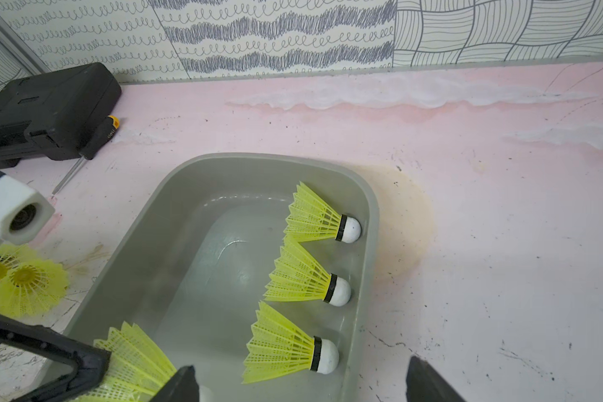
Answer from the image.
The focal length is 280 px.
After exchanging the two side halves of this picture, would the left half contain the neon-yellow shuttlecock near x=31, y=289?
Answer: no
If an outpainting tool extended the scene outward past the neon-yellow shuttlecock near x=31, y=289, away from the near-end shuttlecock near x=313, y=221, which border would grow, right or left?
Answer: left
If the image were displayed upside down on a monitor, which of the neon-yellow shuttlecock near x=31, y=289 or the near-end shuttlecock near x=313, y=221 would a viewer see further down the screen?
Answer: the near-end shuttlecock
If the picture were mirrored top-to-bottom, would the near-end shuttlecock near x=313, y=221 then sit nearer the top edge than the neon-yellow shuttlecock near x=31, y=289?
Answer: no
